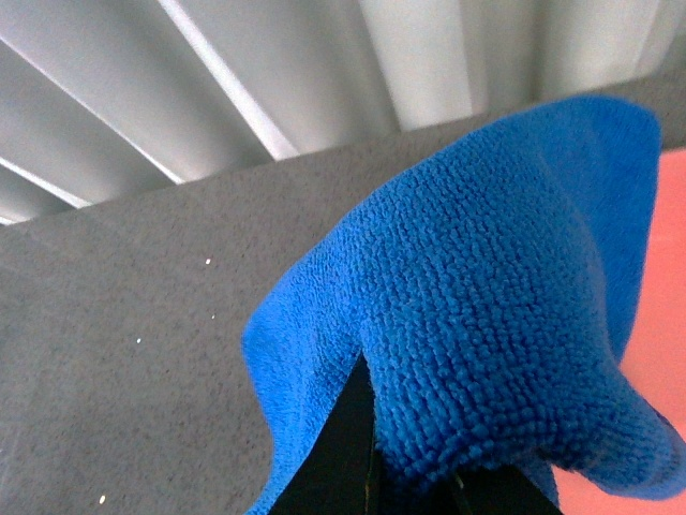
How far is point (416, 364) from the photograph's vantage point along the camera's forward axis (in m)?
0.068

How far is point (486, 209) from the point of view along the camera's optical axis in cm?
8.5

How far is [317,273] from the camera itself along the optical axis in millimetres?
110

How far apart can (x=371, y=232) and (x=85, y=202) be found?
1.994 feet

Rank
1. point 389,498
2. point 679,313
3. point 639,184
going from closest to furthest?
point 389,498
point 639,184
point 679,313

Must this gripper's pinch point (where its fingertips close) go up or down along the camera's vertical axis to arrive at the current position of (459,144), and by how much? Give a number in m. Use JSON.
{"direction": "up", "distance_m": 0.051}

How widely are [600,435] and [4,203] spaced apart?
756mm

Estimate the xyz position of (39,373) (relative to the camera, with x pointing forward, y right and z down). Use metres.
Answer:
(0.487, -0.351, 0.128)

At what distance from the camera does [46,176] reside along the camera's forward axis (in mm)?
520

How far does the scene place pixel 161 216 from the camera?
0.524m

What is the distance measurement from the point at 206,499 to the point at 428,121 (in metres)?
0.413

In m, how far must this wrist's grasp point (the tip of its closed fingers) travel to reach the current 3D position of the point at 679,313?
0.297

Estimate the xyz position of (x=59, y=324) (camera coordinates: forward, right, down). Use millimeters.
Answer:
(509, -342, 75)

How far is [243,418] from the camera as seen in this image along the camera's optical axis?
37.6 centimetres

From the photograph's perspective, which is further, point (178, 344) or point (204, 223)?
point (204, 223)

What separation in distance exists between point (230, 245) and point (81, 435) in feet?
0.803

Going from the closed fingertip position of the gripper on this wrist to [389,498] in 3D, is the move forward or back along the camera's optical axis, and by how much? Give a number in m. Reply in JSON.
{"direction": "back", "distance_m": 0.035}

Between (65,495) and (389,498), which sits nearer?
(389,498)

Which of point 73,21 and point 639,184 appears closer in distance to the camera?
point 639,184

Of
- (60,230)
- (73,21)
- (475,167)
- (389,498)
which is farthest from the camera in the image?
(60,230)

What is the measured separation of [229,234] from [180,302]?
0.295ft

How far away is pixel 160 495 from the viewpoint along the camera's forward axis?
1.227ft

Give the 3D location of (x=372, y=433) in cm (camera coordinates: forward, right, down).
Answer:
(6.6, 0.5, 2.7)

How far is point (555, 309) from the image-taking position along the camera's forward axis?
0.071 meters

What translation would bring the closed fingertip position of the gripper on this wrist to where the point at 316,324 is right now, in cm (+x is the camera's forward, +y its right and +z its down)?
(1.0, -1.5, -0.7)

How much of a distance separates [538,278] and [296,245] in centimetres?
37.1

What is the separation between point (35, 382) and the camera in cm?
48.4
